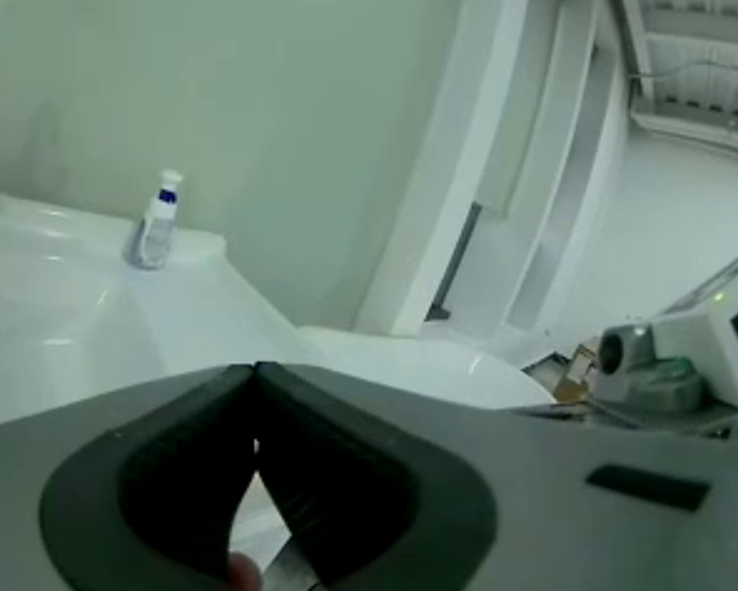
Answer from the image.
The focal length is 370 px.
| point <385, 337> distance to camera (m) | 1.3 |
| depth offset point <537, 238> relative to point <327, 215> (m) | 1.0 |
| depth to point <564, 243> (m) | 2.6 |
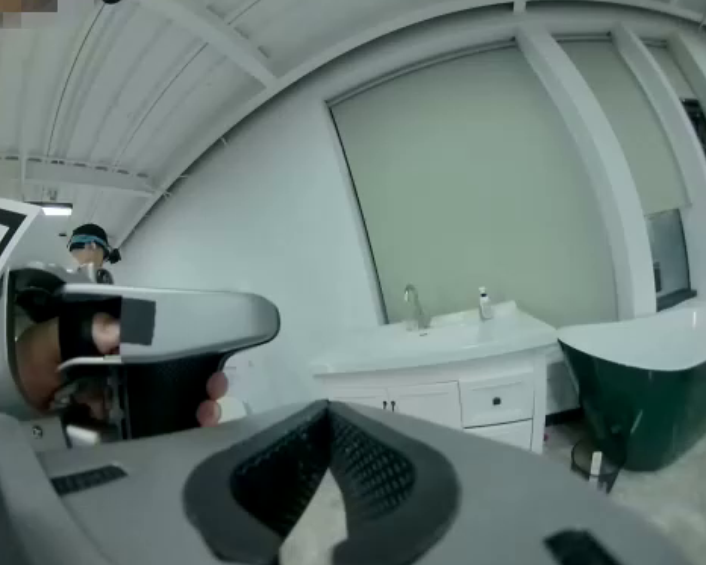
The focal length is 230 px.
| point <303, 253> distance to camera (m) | 1.5 |
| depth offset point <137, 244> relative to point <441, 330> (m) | 1.3 |
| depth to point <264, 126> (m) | 1.5 |
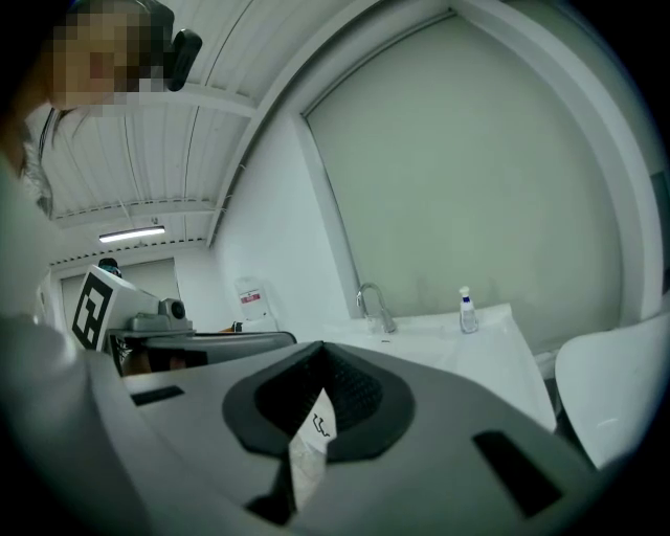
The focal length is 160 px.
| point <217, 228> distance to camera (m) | 2.7 |
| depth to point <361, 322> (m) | 0.8 |
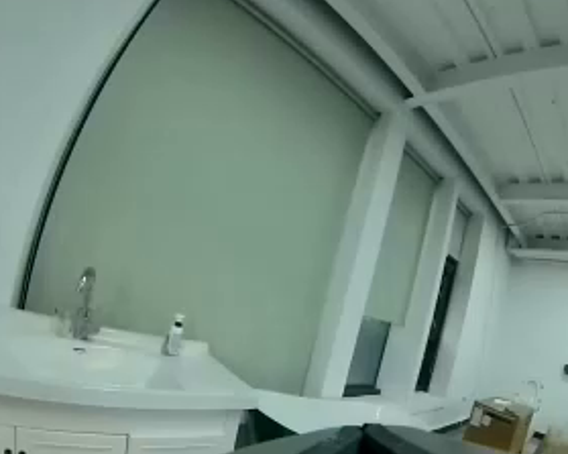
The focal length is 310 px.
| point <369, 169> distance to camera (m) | 2.0 |
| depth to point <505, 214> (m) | 2.9 |
